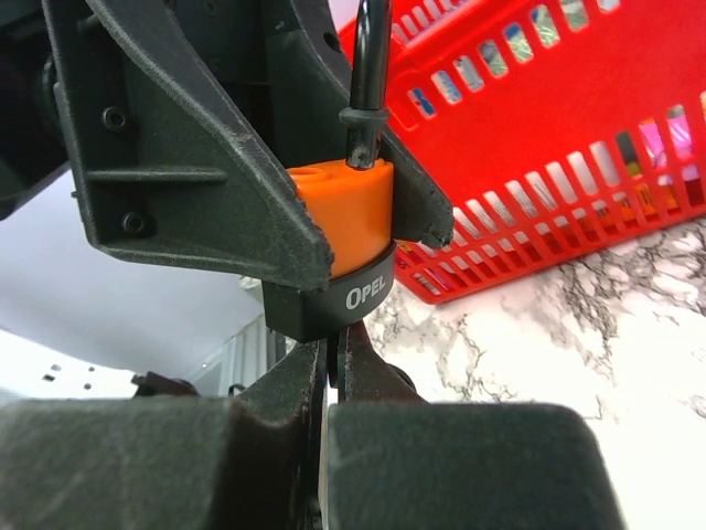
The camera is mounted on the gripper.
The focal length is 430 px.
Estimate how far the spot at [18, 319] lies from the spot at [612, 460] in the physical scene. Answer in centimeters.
About 75.1 cm.
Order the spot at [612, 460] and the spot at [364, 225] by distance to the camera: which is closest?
I'd say the spot at [364, 225].
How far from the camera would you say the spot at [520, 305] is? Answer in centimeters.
Somewhere near 38.2 cm.
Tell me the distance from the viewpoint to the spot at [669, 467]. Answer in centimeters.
About 23.7 cm.
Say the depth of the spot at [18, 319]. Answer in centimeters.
62.9 cm from the camera.
